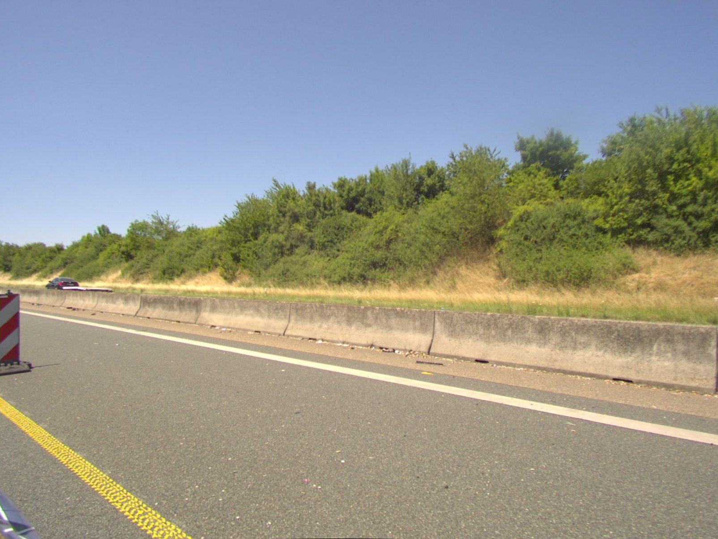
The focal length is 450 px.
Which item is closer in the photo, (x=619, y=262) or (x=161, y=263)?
(x=619, y=262)

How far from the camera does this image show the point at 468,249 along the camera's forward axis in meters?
35.0

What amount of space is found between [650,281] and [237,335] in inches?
915

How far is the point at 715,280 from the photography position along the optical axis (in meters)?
23.1

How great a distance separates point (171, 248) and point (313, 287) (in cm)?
3336

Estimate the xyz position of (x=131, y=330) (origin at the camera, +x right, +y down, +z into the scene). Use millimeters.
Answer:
(-6081, 1582, 11739)

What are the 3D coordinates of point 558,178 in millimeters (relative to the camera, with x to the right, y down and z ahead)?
(15969, -7117, 36423)

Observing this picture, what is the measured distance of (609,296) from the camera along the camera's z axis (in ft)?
80.5

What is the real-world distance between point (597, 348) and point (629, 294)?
823 inches

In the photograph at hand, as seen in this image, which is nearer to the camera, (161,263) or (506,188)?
(506,188)

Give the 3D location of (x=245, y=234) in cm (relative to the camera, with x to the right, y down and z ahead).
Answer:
(-1298, -390, 5047)

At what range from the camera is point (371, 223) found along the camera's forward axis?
43893 mm

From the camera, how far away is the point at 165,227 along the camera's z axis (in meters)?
67.5

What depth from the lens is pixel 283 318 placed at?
1084 centimetres

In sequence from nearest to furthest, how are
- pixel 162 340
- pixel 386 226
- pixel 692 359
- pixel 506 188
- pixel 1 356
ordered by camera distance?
pixel 692 359 < pixel 1 356 < pixel 162 340 < pixel 506 188 < pixel 386 226

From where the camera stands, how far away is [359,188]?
4822 centimetres

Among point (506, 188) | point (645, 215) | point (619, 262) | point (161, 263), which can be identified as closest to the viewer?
point (619, 262)

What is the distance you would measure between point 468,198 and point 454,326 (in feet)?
92.9

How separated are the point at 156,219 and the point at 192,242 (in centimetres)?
1427

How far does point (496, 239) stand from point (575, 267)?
8.76m

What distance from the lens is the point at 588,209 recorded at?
29128 mm

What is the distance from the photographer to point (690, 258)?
25257 millimetres

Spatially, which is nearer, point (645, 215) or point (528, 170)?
point (645, 215)
